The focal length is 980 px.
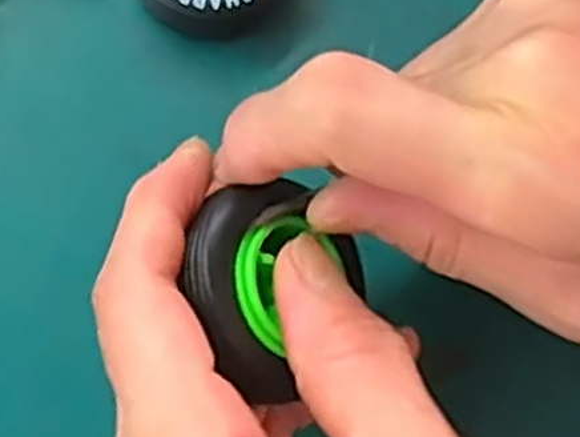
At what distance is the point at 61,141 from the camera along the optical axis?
28.7 cm

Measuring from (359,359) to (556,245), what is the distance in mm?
44

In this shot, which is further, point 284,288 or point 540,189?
point 284,288

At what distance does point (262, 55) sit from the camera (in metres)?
0.30

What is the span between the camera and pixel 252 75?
0.30 meters

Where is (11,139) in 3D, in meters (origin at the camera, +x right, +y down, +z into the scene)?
(-0.084, -0.024, 0.286)

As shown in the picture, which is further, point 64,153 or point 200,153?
point 64,153

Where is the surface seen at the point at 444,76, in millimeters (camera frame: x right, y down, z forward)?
(32, -30, 209)

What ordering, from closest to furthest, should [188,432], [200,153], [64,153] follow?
1. [188,432]
2. [200,153]
3. [64,153]

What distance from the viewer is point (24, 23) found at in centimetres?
29.0

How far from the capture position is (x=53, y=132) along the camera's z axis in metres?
0.29

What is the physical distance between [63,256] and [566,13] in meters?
0.16

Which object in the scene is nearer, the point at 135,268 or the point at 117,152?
the point at 135,268

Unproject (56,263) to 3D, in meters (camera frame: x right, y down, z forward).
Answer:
(-0.069, 0.013, 0.284)

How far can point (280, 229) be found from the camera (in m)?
0.22

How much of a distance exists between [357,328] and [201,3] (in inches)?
4.60

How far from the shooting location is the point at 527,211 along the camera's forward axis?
18.9 centimetres

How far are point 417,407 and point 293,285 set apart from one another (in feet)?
0.12

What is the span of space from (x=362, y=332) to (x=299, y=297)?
0.02 metres

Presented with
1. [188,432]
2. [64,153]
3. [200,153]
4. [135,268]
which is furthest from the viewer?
[64,153]

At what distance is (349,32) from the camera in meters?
0.31

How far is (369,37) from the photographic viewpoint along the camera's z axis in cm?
30.7

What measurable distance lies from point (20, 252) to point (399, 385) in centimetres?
13.3
